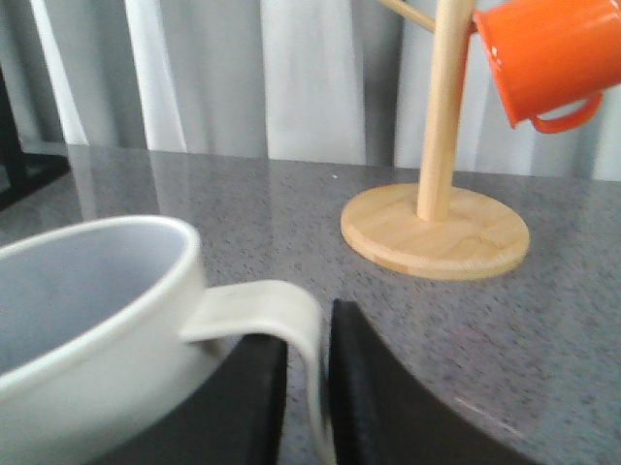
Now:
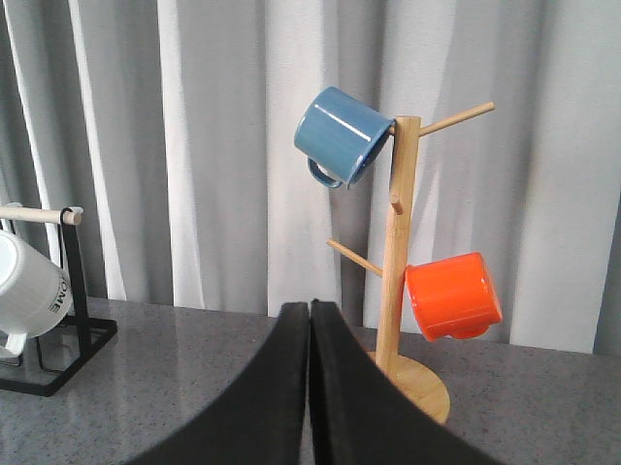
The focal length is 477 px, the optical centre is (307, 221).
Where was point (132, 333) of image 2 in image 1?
[90, 172]
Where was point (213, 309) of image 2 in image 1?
[199, 152]
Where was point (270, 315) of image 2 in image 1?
[272, 157]
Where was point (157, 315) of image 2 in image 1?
[125, 157]
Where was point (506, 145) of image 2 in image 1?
out of view
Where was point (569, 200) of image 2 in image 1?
out of view
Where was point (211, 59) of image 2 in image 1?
out of view
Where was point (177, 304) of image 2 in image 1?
[151, 148]
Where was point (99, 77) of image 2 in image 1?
out of view
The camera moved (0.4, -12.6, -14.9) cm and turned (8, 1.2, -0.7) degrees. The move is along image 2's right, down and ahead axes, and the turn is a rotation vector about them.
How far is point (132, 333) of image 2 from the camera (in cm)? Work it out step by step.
Match in image 1: (90, 172)
Lens distortion: small
Corrected for the turn = (90, 172) rotated by (-8, -1.2, 0.7) degrees = (79, 236)
Shift in y = 236 - 333 = -97 px
Pixels from centre = 236 - 221 = 15 px
Depth = (focal length · move down - pixels from centre · move ahead) / shift = (477 · (-12.6) - 15 · (-14.9)) / (-97) = (-6010.2 - (-223.5)) / (-97) = -5786.7 / (-97) = 59.7 cm
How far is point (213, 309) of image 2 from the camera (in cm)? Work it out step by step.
Match in image 1: (199, 152)
Lens distortion: small
Corrected for the turn = (199, 152) rotated by (-8, -1.2, 0.7) degrees = (190, 218)
Shift in y = 218 - 309 = -91 px
Pixels from centre = 218 - 221 = -3 px
Depth = (focal length · move down - pixels from centre · move ahead) / shift = (477 · (-12.6) - (-3) · (-14.9)) / (-91) = (-6010.2 - 44.7) / (-91) = -6054.9 / (-91) = 66.5 cm
